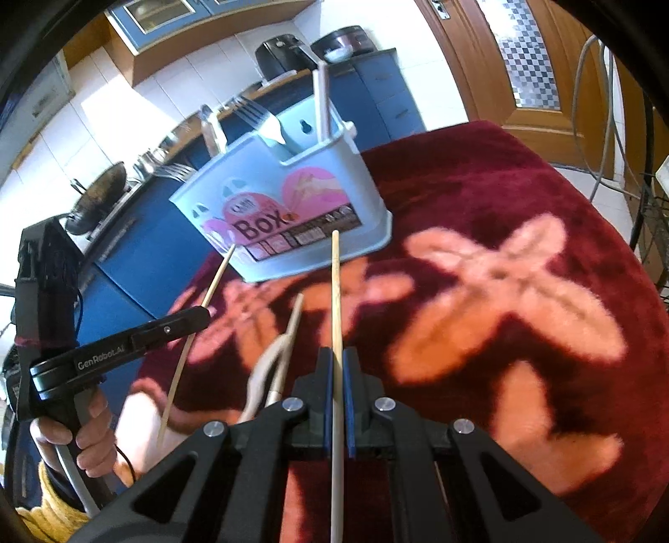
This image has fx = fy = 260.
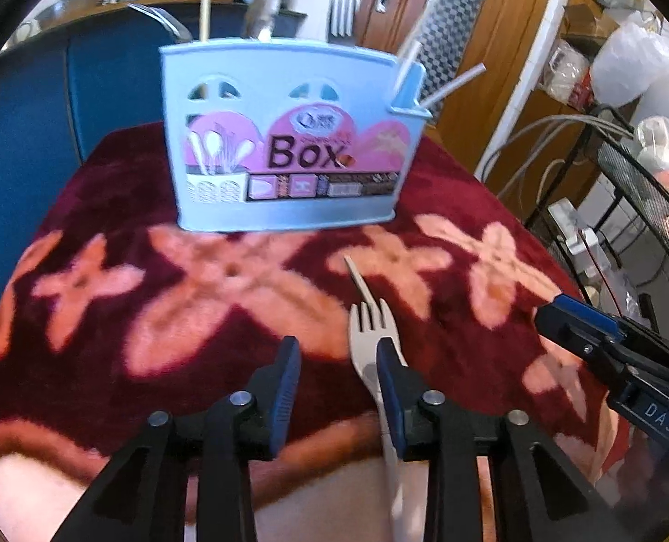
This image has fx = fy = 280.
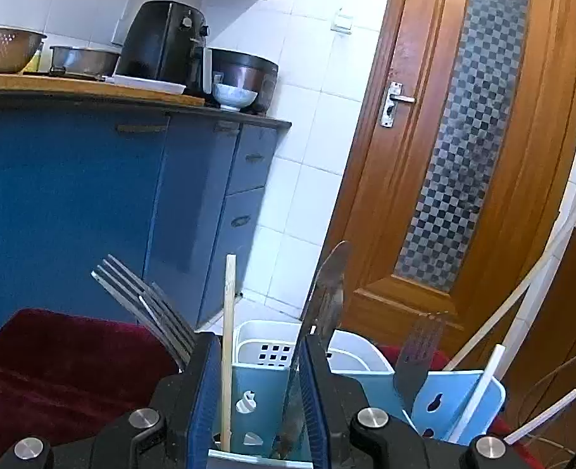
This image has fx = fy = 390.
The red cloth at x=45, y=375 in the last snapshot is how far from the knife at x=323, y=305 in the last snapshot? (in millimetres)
roughly 274 mm
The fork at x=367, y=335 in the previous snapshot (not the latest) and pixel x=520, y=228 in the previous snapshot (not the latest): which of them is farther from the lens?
pixel x=520, y=228 in the previous snapshot (not the latest)
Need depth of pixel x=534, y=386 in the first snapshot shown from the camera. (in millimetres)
roughly 89 mm
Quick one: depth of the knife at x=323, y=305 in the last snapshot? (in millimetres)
roughly 180 mm
